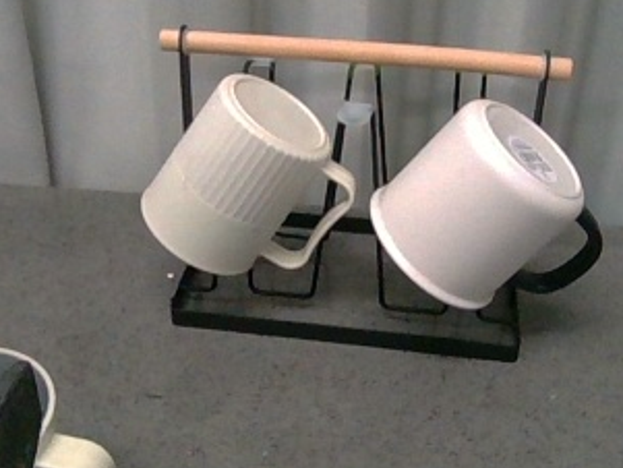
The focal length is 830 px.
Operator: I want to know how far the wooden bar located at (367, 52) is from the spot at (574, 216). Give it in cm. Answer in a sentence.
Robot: Going straight from the wooden bar located at (367, 52) to the spot at (574, 216) covers 15.4cm.
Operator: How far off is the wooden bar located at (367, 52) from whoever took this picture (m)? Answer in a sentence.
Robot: In this image, the depth of the wooden bar located at (367, 52) is roughly 0.493m.
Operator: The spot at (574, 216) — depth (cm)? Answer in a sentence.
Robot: The spot at (574, 216) lies at roughly 44.3cm from the camera.
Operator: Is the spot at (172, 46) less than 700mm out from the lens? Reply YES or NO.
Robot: YES
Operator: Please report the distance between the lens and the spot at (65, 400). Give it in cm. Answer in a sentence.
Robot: In this image, the depth of the spot at (65, 400) is roughly 49.0cm.
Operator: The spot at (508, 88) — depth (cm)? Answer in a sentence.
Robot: Along the camera's viewing axis, the spot at (508, 88) is 52.1cm out.
